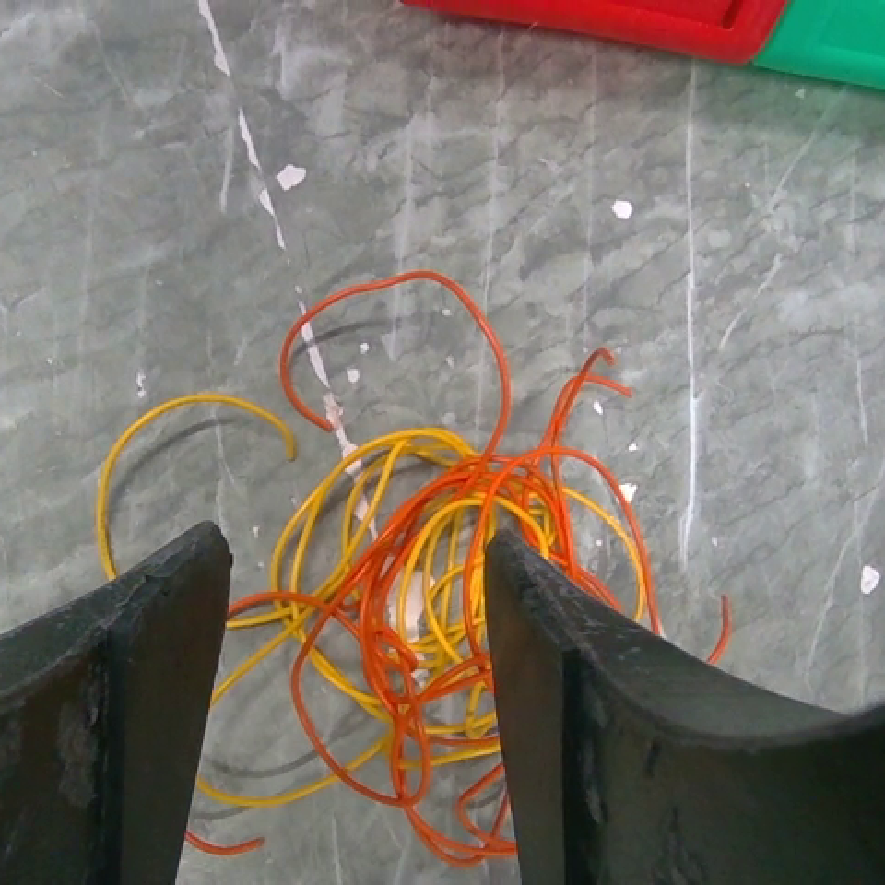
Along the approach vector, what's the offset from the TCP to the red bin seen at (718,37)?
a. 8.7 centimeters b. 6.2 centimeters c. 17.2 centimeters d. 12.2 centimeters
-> c
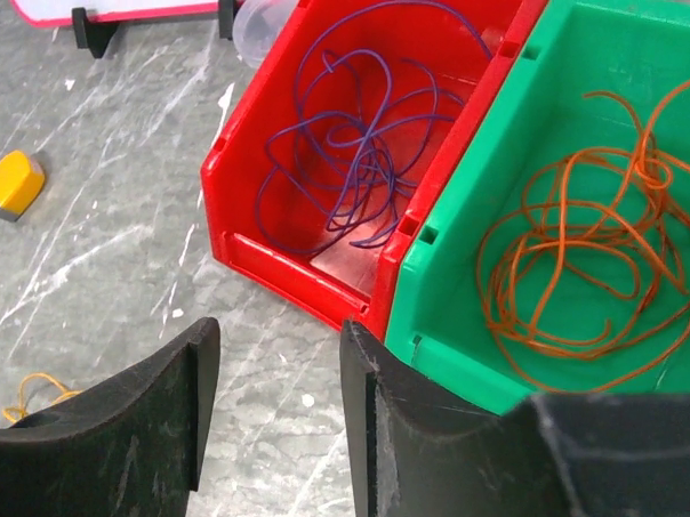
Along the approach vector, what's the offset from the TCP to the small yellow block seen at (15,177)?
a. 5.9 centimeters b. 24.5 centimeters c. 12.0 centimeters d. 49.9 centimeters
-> b
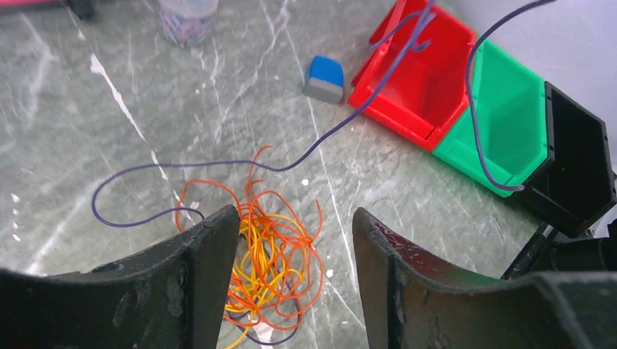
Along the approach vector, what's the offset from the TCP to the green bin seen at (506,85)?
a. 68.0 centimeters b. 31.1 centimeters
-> b
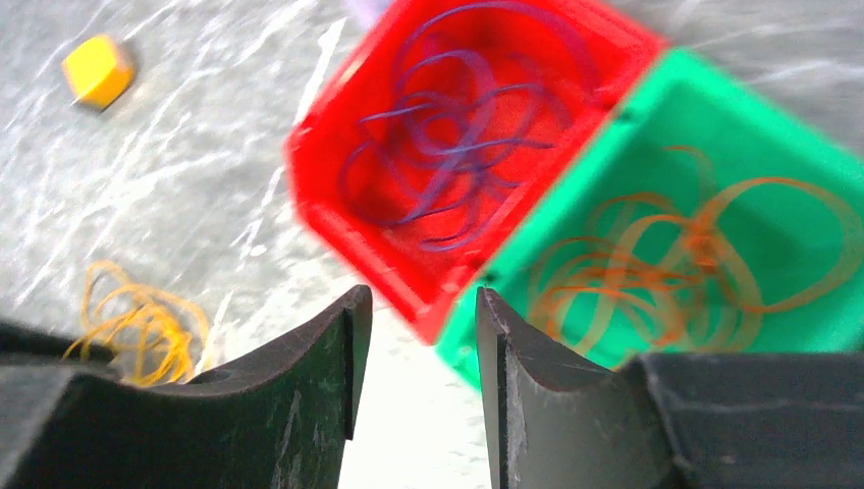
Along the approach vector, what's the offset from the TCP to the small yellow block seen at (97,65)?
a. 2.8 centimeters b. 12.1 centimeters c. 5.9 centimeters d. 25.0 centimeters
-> d
